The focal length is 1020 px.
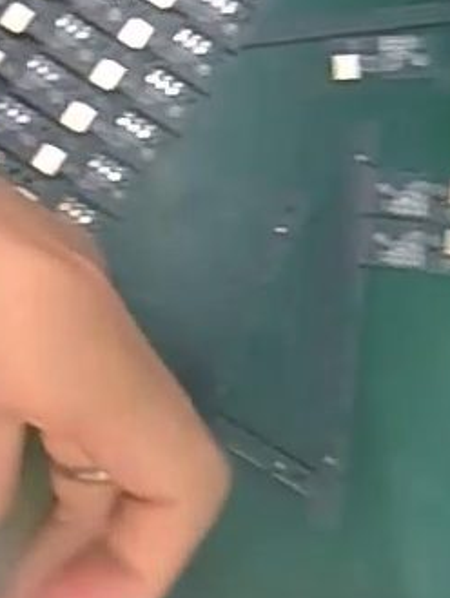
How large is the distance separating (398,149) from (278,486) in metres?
0.084

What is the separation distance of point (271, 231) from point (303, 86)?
3.7 centimetres

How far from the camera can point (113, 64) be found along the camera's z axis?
0.789 ft

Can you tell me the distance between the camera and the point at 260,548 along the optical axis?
222 mm

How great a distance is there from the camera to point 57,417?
0.583ft

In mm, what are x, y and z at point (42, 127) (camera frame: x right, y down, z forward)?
(-42, -40, 238)

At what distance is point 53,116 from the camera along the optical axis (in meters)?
0.239

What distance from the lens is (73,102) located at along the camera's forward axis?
23.9 centimetres

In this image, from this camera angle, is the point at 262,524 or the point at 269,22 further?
the point at 269,22

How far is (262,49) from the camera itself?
24.4 cm

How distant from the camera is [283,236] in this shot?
23.7cm

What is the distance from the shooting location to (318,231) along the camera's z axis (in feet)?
0.777

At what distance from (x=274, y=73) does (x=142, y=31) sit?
0.108 ft

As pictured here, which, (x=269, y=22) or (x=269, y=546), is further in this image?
(x=269, y=22)

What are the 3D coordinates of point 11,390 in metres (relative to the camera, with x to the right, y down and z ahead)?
(-0.036, 0.016, 0.175)

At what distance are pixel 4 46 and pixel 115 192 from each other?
0.142 ft

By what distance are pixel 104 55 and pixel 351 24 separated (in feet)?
0.196

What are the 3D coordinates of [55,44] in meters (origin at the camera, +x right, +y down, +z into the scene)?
(-0.040, -0.060, 0.241)

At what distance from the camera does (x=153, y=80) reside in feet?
0.790

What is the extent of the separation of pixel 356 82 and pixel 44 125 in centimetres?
7.5
